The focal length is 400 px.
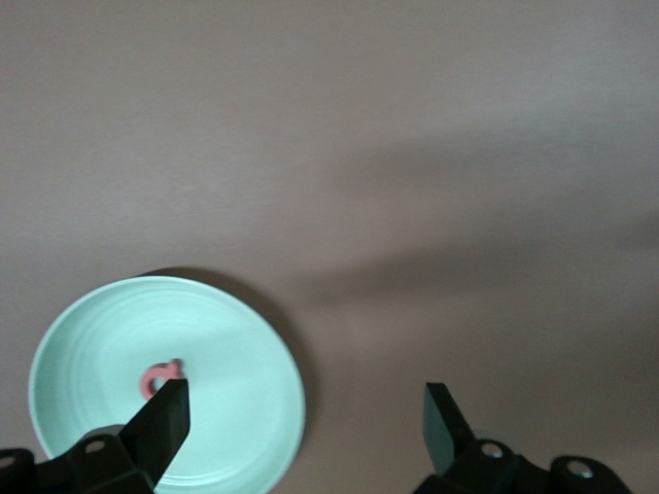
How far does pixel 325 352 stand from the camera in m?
0.313

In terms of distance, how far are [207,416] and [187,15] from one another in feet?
0.968

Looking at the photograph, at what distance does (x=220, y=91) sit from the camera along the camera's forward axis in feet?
0.914

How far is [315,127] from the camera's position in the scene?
0.283 metres

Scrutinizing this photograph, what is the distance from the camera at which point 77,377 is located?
1.001 feet

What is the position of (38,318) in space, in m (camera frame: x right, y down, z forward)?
(-0.228, 0.052, 0.307)

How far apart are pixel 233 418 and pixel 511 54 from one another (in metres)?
0.340

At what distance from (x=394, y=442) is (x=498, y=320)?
13.1 cm

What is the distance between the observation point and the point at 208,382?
310mm

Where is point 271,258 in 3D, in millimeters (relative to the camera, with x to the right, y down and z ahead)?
(-46, 6, 300)

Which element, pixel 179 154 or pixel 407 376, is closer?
pixel 179 154

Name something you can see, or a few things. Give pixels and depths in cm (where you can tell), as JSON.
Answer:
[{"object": "small red letter", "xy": [158, 378]}, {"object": "pale mint green plate", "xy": [238, 382], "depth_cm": 31.0}]

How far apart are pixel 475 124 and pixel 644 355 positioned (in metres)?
0.230

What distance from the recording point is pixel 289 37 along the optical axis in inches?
10.74

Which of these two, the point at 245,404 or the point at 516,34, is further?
the point at 245,404

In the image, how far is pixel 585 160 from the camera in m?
0.288

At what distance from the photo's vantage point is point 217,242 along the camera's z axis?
0.297m

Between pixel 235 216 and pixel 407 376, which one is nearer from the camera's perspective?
pixel 235 216
